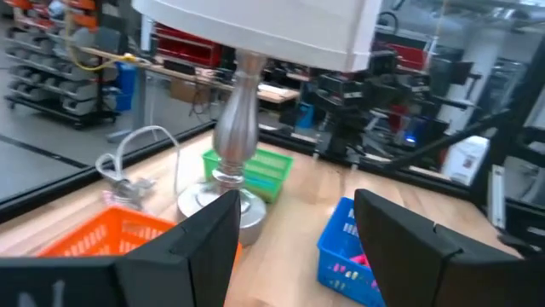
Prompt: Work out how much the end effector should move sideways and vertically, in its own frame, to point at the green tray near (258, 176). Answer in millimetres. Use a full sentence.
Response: In the tool frame, pointing the fingers straight at the green tray near (258, 176) calls for a shift of 39 mm to the left and 141 mm down.

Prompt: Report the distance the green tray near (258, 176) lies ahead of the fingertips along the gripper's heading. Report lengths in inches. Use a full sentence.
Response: The gripper's remaining advance to be level with the green tray near (258, 176) is 13.5 in.

